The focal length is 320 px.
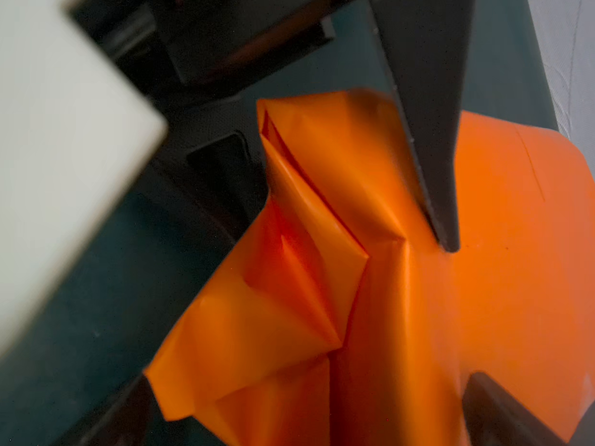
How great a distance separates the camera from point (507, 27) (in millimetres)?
411

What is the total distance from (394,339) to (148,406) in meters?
0.08

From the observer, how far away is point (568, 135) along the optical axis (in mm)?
445

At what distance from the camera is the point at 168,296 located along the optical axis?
0.450 feet

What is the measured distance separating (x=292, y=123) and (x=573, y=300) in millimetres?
176

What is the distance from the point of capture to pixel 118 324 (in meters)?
0.12

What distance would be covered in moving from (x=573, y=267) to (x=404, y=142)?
147mm

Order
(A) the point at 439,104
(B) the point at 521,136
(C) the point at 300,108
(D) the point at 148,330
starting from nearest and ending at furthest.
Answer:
(A) the point at 439,104, (C) the point at 300,108, (D) the point at 148,330, (B) the point at 521,136

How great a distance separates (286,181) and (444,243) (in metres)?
0.05

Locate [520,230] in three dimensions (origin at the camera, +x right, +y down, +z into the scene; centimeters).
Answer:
(10.3, 0.3, 14.9)

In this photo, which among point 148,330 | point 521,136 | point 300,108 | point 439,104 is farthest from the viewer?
point 521,136

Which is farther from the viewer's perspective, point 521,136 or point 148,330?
point 521,136

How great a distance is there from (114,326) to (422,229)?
0.382 feet

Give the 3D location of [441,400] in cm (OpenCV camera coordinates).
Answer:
(4.0, 4.6, 9.1)

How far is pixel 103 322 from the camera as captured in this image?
0.12 meters

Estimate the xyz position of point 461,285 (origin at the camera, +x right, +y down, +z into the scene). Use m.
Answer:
(0.058, 0.020, 0.115)

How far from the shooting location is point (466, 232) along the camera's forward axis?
12.3 cm

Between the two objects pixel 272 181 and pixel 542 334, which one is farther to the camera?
pixel 542 334

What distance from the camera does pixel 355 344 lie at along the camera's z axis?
9.9 centimetres

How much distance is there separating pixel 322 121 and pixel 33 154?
7.2 centimetres

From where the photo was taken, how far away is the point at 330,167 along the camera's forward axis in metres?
0.10

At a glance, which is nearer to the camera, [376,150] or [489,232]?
[376,150]

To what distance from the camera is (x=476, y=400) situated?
0.09 meters
